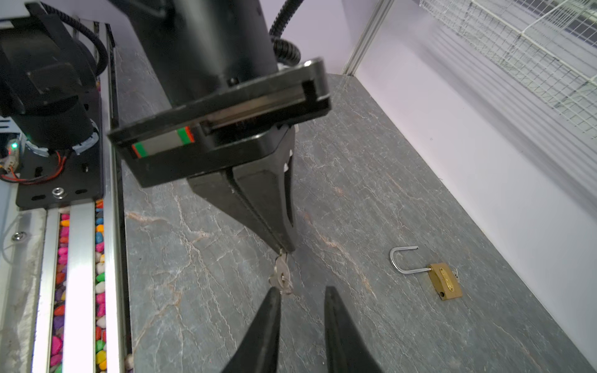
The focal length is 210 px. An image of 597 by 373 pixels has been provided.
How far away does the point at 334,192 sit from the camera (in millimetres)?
423

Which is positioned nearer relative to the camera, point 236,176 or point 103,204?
point 236,176

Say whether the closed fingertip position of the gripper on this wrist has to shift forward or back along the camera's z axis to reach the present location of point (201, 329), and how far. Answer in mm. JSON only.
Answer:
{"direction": "forward", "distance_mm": 138}

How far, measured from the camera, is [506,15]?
437 mm

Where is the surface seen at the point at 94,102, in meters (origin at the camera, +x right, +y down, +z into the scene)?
(-0.330, -0.114, 0.332)

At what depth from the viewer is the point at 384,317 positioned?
1.035ft

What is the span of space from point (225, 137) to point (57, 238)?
0.950ft

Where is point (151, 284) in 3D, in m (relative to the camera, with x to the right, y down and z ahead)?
(-0.172, 0.112, 0.239)

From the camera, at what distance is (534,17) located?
0.422 metres

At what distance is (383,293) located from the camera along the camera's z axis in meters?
0.338

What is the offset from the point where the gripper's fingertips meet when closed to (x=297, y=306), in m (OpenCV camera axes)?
(-0.005, 0.110, 0.186)

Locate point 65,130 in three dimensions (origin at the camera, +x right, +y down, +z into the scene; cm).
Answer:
(-28.7, -5.5, 25.4)

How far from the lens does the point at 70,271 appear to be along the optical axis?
0.730ft

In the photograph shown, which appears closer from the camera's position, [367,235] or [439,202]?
[367,235]

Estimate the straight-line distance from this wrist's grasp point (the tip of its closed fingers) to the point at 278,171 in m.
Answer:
0.055

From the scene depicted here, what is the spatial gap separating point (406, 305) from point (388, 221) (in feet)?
0.471

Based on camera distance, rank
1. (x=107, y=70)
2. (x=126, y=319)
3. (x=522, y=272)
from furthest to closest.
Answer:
(x=522, y=272) → (x=107, y=70) → (x=126, y=319)

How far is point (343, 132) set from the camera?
21.94 inches

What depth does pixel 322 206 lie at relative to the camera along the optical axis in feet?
1.283

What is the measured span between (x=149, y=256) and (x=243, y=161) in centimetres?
24.7

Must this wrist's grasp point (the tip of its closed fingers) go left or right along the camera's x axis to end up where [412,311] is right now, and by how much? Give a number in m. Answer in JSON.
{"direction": "right", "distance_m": 0.179}

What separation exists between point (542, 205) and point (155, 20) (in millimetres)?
719

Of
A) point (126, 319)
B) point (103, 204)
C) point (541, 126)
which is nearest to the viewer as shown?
point (126, 319)

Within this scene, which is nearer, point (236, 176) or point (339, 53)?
point (236, 176)

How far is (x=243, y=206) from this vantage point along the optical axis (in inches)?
4.30

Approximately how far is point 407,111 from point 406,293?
1.757 ft

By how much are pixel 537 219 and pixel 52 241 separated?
84.8 cm
